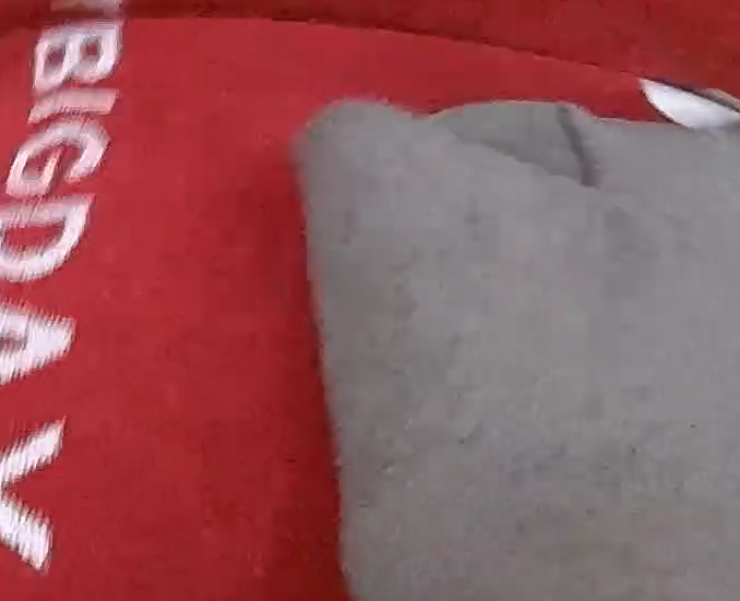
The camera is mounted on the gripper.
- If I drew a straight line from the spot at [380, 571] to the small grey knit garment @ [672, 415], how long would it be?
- Straight line: 7.1 cm.
